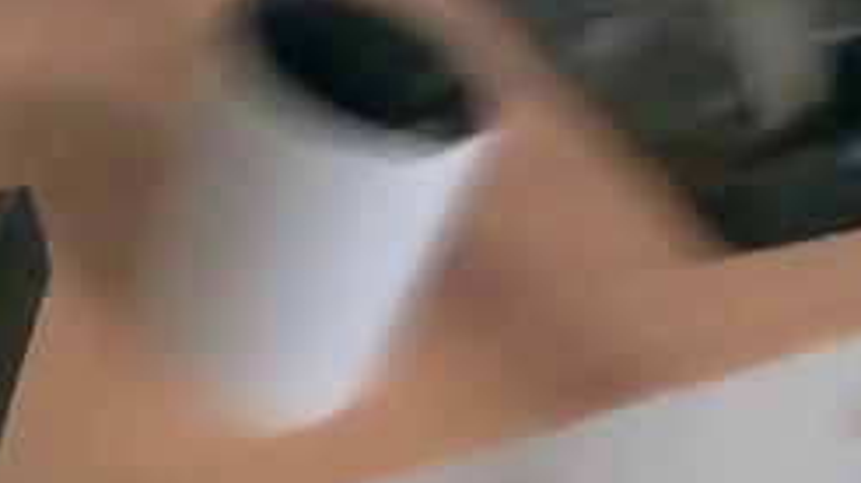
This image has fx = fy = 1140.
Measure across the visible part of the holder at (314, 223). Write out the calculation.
Physical size ≈ 23.6 cm
Edge pixels: (256, 416), (380, 4)
Size in the image = √((380 − 256)² + (416 − 4)²) = 430 px
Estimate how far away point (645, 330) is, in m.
0.850
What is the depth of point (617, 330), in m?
0.836
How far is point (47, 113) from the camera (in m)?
0.773
